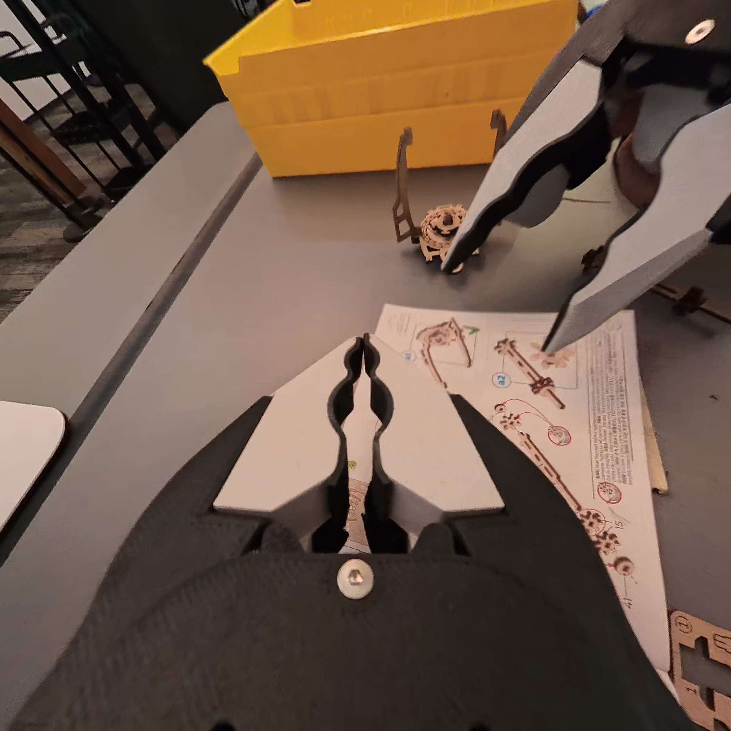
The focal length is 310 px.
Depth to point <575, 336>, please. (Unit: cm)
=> It's roughly 13.4 cm from the lens.
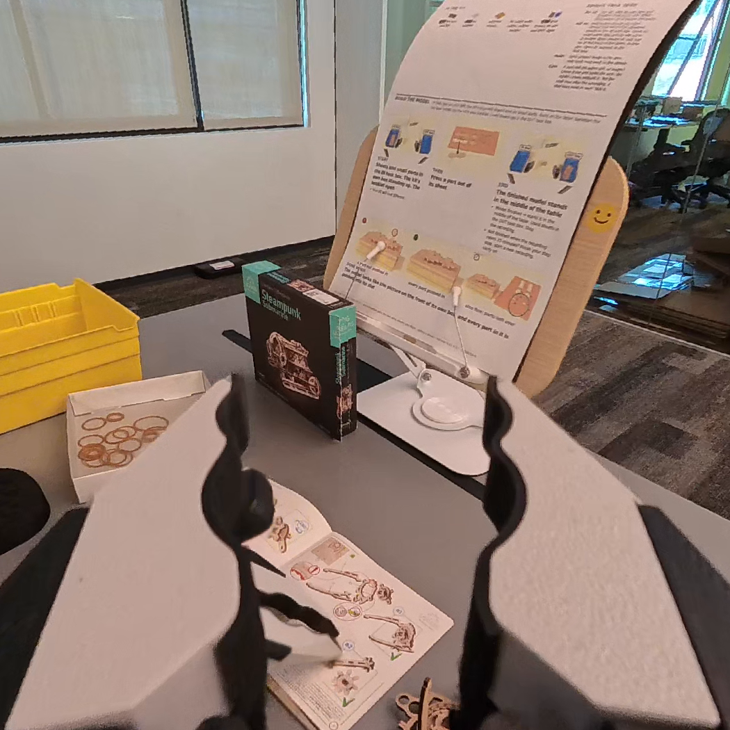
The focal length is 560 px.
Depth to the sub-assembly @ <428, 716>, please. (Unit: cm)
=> It's roughly 37.1 cm from the lens.
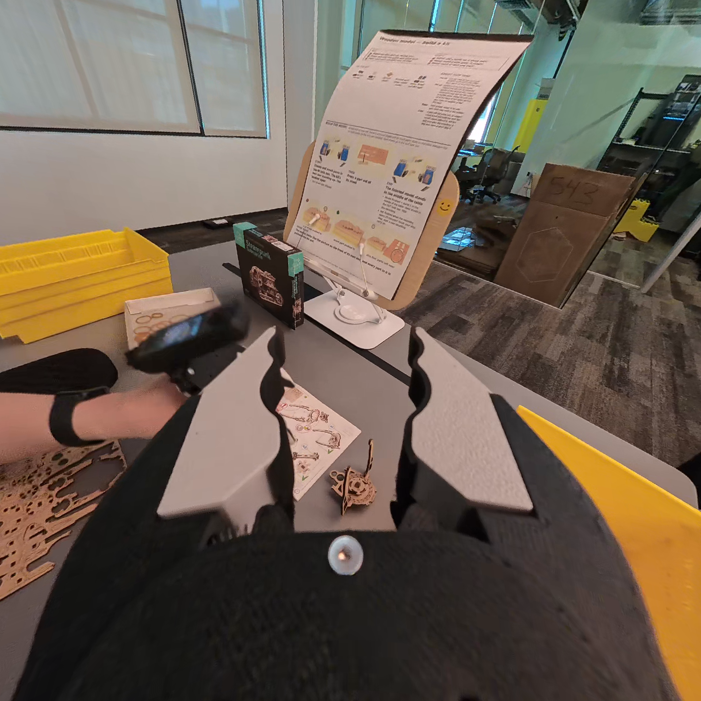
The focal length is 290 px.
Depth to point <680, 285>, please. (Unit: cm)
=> It's roughly 321.2 cm from the lens.
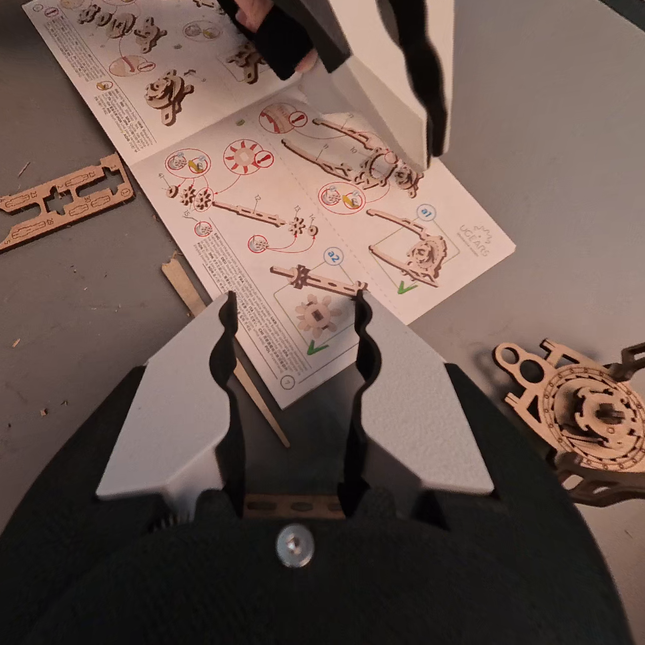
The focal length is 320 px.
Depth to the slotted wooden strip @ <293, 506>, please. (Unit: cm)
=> It's roughly 12.5 cm from the lens.
